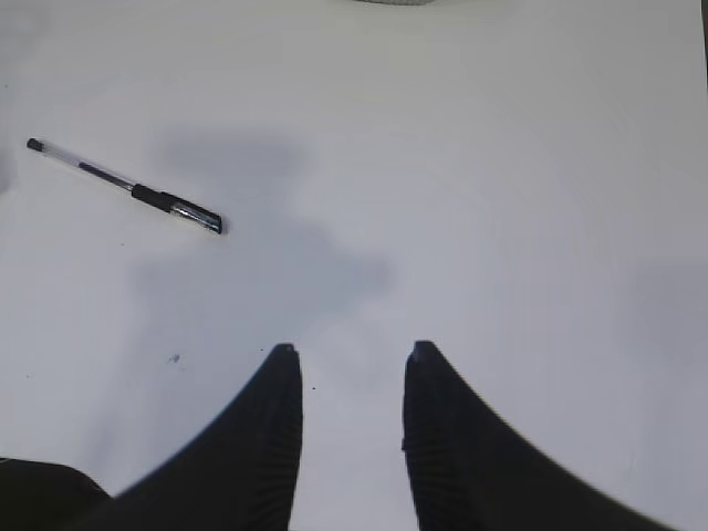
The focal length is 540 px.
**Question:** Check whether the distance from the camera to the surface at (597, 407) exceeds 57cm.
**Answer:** nope

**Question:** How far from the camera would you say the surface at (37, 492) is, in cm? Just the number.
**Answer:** 33.9

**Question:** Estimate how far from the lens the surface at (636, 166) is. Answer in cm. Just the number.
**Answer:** 42.9

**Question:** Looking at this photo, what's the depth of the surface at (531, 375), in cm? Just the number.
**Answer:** 38.0

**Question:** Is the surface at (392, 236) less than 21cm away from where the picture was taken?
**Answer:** nope

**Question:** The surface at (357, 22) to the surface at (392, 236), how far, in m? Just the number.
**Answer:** 0.181

